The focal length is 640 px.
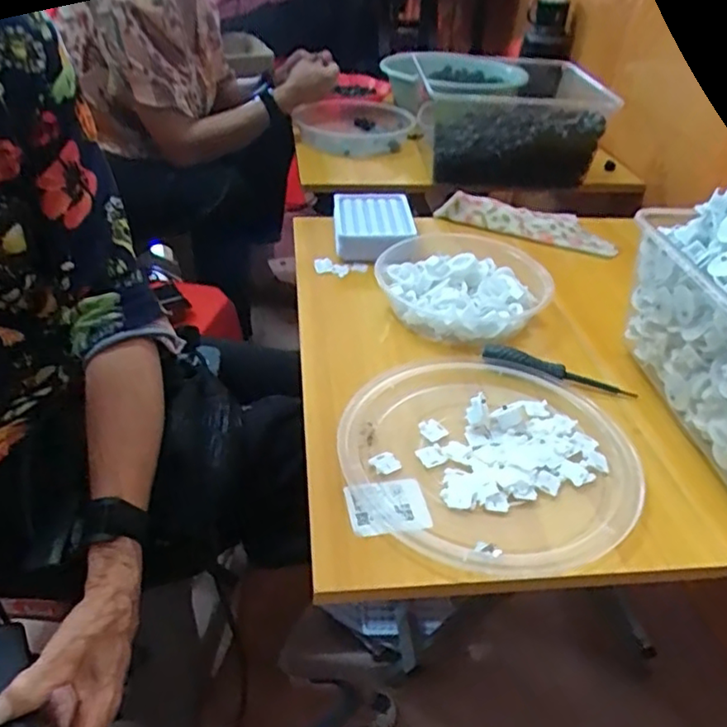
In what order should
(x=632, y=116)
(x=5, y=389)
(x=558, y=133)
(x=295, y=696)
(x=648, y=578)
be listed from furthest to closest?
(x=632, y=116) > (x=558, y=133) > (x=295, y=696) > (x=5, y=389) > (x=648, y=578)

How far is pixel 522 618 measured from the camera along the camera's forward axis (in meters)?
0.910

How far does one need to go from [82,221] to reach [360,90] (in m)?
1.118

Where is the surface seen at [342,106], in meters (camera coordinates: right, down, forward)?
(-0.046, -0.566, 1.403)

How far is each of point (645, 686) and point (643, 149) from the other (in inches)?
34.69

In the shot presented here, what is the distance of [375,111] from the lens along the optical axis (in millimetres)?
1364

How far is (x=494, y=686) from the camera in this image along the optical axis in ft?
2.963

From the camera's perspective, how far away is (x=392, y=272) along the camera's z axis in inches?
28.79

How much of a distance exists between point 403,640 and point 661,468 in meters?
0.489

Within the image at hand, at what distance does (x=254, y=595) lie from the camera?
0.686 metres

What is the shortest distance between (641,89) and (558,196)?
0.903 feet

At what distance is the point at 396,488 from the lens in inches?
19.55

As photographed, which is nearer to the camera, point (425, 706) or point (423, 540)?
point (423, 540)

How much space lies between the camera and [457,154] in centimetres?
107.2

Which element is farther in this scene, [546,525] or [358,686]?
[358,686]

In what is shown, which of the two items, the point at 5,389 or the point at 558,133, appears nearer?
the point at 5,389

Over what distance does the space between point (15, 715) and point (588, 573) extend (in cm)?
38.1

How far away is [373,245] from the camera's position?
0.792 m

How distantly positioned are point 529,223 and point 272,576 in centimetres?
59.6

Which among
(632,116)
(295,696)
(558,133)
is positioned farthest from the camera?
(632,116)

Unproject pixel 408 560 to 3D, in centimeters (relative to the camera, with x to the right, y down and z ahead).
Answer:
(3.2, 13.9, 44.8)

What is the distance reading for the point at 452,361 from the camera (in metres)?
0.624

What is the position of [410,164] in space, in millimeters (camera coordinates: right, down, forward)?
(93, -397, 1271)
